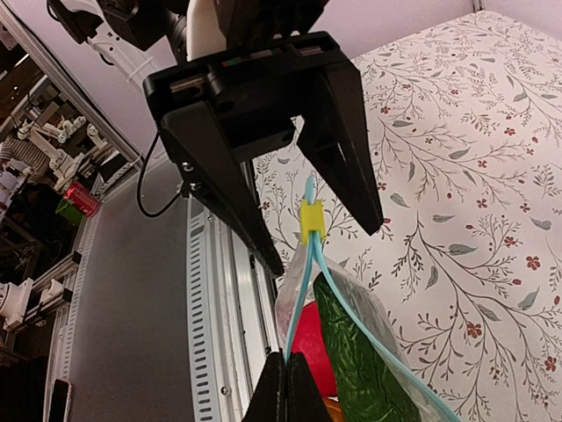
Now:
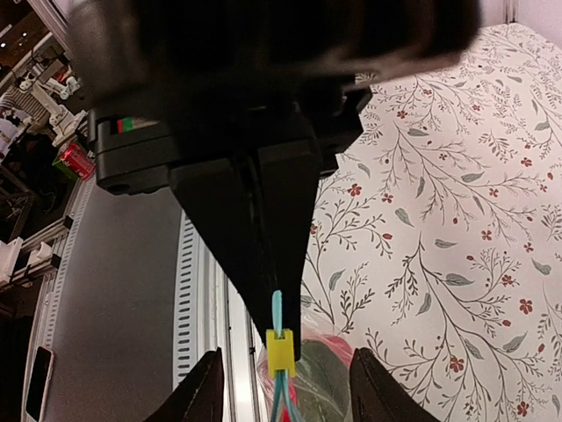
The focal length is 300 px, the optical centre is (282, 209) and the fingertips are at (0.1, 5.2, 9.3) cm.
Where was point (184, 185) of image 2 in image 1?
[174, 123]
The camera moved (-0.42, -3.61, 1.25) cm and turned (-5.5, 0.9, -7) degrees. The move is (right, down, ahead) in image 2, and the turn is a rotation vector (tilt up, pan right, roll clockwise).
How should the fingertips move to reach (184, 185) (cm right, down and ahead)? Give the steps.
Same point in image 1: (174, 123)
Lens distortion: small
Without the rotation = (174, 123) rotated by (5.5, -0.9, 7) degrees = (178, 77)
Parallax in y = 77 − 185 = -108 px
Pixels from centre = 77 − 209 = -132 px
Depth = (focal length × move down − pixels from centre × move ahead) / parallax = (300 × (-3.61) − (-132) × 1.25) / (-108) = (-1083 − (-165)) / (-108) = -918 / (-108) = 8.5 cm
Right of the camera = (x − centre x) × depth / focal length = (184 − 282) × 8.5 / 300 = -2.8 cm
Down from the camera = (y − centre y) × depth / focal length = (185 − 209) × 8.5 / 300 = -0.7 cm
Offset = (right, down, depth) − fingertips = (-2.8, -0.7, 8.5) − (0.1, 5.2, 9.3) = (-2.9, -5.9, -0.8) cm
Between the fingers? no
